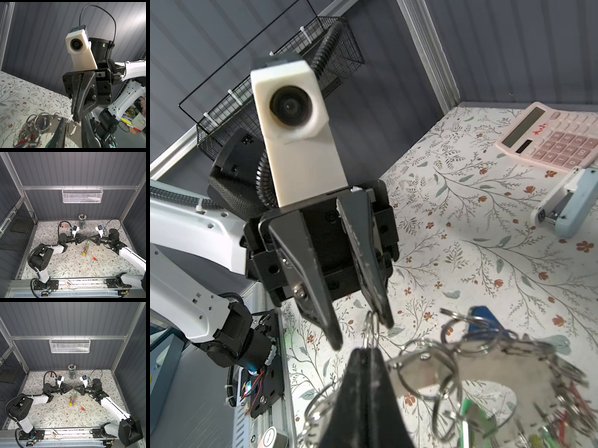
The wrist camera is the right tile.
Tell me the gap between the fingertips and the light blue stapler seen at (x=573, y=202).
a) 173 mm
b) 368 mm
c) 784 mm
b)
